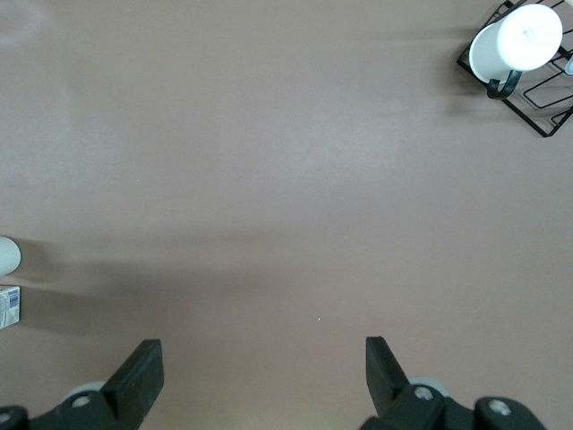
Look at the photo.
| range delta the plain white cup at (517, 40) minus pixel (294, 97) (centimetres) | -13.5 |
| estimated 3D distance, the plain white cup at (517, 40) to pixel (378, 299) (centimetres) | 47.5 |
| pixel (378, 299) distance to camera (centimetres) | 66.9 |
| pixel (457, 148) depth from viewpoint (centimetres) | 63.2 |
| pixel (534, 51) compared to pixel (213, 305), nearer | pixel (534, 51) |
